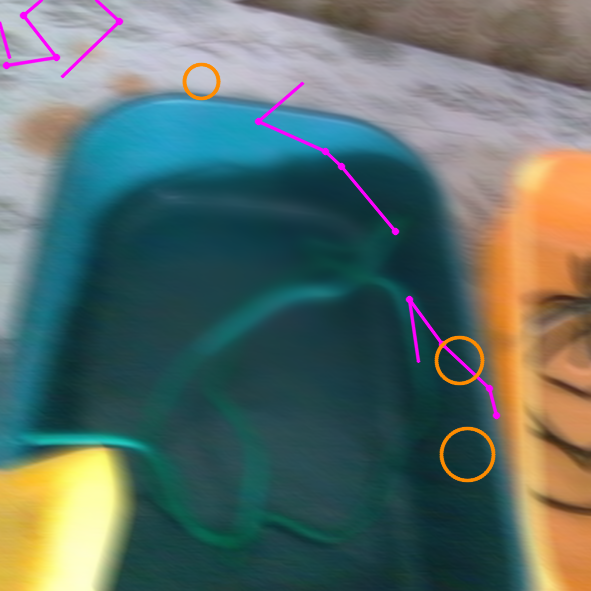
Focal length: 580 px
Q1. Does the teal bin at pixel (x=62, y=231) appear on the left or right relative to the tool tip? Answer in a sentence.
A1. Relative to my fingers, the teal bin at pixel (x=62, y=231) is on my left.

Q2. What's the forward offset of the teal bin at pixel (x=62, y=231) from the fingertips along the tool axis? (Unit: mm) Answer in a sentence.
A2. The fingertips would draw level with the teal bin at pixel (x=62, y=231) after a forward move of 126 mm.

